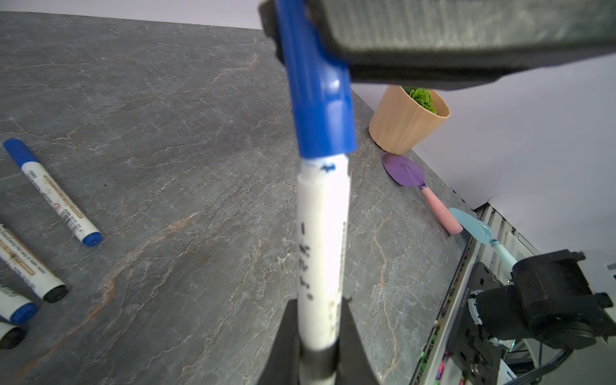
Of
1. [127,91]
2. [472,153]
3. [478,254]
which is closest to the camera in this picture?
[127,91]

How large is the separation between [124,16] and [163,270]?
1.511ft

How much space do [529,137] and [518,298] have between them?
358 mm

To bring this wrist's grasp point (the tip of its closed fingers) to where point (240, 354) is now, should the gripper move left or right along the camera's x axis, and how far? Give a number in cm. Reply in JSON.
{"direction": "left", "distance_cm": 6.7}

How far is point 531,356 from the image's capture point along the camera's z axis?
33.0 centimetres

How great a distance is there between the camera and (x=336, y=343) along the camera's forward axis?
65 mm

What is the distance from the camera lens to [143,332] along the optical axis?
188 mm

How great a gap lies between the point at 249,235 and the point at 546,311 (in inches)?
13.69

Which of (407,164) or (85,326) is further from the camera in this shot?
(407,164)

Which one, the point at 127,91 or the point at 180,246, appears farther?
the point at 127,91

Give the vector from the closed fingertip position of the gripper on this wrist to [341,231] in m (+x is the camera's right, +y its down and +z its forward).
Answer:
(0.008, -0.041, -0.041)

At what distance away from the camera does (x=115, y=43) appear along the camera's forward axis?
0.357m

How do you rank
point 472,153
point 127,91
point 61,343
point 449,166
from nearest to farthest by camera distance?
point 61,343
point 127,91
point 472,153
point 449,166

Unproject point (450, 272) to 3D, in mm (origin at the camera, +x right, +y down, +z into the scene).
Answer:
(236, 132, 370)

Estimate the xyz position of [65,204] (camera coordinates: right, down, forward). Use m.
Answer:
(-0.234, 0.014, 0.205)

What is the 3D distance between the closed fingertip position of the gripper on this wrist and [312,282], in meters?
0.048

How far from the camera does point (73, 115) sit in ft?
0.873

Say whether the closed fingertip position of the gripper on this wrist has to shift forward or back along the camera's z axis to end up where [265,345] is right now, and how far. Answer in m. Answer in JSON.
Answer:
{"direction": "forward", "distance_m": 0.122}

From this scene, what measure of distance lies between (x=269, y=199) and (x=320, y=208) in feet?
0.884

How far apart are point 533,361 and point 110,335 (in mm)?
540

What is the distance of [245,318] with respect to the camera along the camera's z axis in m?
0.222

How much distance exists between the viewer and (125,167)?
0.845 feet

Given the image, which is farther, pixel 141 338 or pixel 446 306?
pixel 446 306

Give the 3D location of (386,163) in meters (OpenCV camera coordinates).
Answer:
(0.158, -0.052, 0.464)

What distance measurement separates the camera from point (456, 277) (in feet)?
1.211

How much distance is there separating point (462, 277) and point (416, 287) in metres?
0.114

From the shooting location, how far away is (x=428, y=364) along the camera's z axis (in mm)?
272
